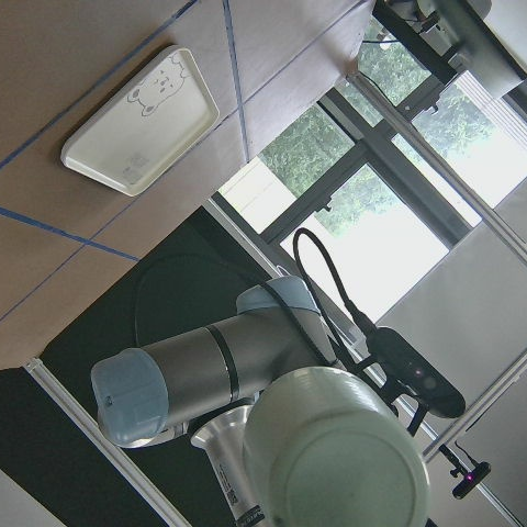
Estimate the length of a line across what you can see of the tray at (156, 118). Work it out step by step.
Real size ≈ 22.1 cm
Edges: (92, 177), (201, 76)
Size in the image = √((201 − 92)² + (177 − 76)²) = 149 px
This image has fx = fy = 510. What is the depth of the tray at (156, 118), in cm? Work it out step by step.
Distance from the camera = focal length × real size ÷ size in the image = 510 × 22.1 ÷ 149 = 75.6 cm
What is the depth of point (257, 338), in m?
0.58
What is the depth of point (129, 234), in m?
1.12
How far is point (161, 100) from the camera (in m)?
0.74
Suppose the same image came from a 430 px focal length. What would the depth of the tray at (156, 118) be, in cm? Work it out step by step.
Distance from the camera = focal length × real size ÷ size in the image = 430 × 22.1 ÷ 149 = 63.8 cm
